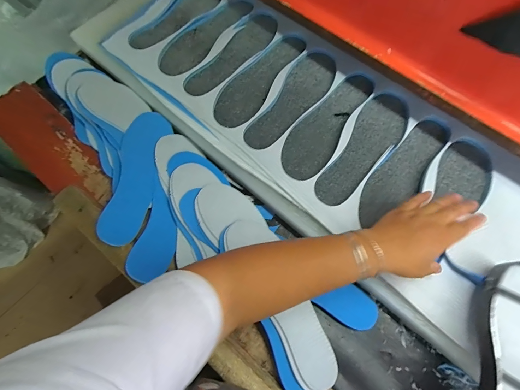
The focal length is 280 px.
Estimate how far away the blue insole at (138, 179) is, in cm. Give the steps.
Opposite edges: (155, 112), (114, 246)
Actual size ≈ 24.1 cm
Size in pixels = √((155 - 114)² + (246 - 112)²) = 140 px
Distance = focal length × actual size / size in pixels = 280 × 24.1 / 140 = 48.2 cm
